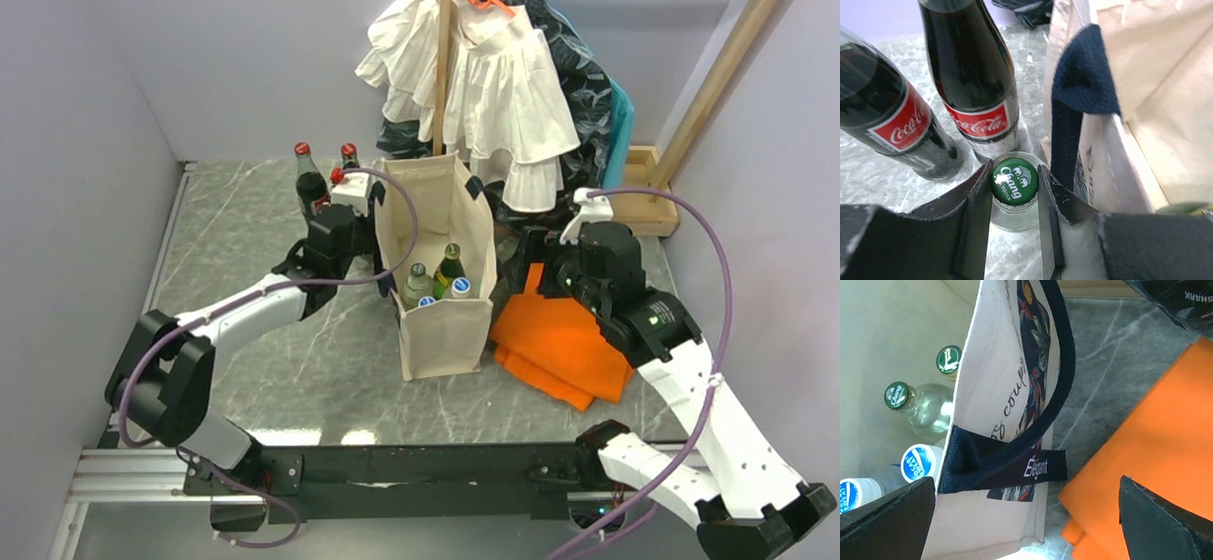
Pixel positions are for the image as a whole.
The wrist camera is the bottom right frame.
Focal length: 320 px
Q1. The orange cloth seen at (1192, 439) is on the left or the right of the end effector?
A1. Right, as far as I can tell.

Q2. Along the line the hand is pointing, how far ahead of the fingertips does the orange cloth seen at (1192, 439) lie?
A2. Close to 13.8 cm.

